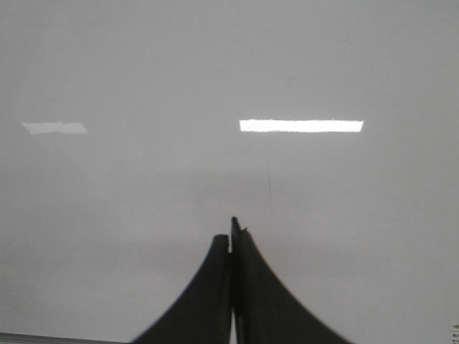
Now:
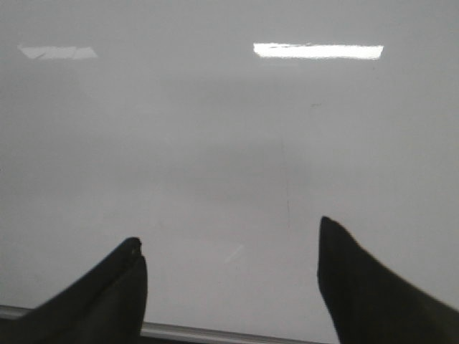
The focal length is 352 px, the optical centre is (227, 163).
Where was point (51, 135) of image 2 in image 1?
[22, 122]
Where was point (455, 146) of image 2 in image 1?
[434, 118]
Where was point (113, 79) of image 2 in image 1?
[90, 63]
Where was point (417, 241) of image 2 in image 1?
[408, 223]
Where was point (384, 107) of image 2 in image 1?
[360, 81]
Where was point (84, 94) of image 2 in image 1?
[60, 78]
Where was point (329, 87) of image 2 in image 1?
[305, 63]
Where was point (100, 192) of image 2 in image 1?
[68, 182]
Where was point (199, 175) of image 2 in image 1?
[175, 159]
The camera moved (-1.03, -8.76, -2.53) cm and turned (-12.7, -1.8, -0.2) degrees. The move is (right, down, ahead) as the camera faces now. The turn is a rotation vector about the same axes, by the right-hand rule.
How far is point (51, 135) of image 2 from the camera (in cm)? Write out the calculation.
Same point in image 1: (22, 122)
Lens distortion: small
Corrected for the turn = (22, 122) rotated by (12.7, 1.8, 0.2) degrees = (27, 40)
Shift in y = 40 − 135 = -95 px
Pixels from centre = 40 − 163 = -123 px
Depth = (focal length × move down − pixels from centre × move ahead) ÷ shift = (352 × (-8.76) − (-123) × (-2.53)) ÷ (-95) = (-3083.52 − 311.19) ÷ (-95) = -3394.71 ÷ (-95) = 35.7 cm
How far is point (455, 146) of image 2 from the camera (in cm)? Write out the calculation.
Same point in image 1: (434, 118)
Lens distortion: small
Corrected for the turn = (434, 118) rotated by (12.7, 1.8, 0.2) degrees = (462, 34)
Shift in y = 34 − 146 = -112 px
Pixels from centre = 34 − 163 = -129 px
Depth = (focal length × move down − pixels from centre × move ahead) ÷ shift = (352 × (-8.76) − (-129) × (-2.53)) ÷ (-112) = (-3083.52 − 326.37) ÷ (-112) = -3409.89 ÷ (-112) = 30.4 cm
